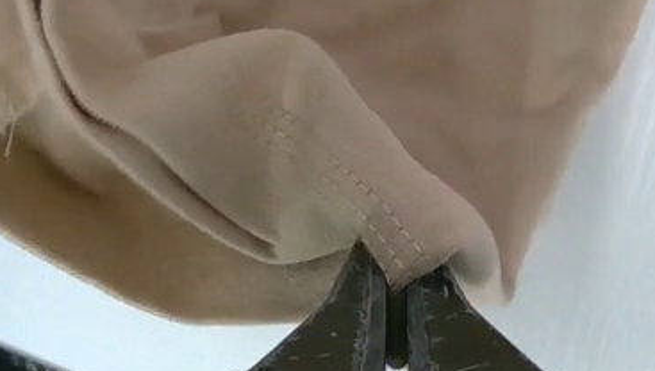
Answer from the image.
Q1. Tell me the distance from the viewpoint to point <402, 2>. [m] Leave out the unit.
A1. 0.221

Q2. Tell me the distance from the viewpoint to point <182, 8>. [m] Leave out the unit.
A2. 0.246

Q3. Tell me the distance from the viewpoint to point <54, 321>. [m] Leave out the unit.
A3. 0.315

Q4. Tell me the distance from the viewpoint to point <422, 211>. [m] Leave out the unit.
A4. 0.129

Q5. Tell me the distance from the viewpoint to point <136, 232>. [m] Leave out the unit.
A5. 0.172

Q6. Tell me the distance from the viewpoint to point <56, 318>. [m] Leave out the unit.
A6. 0.314

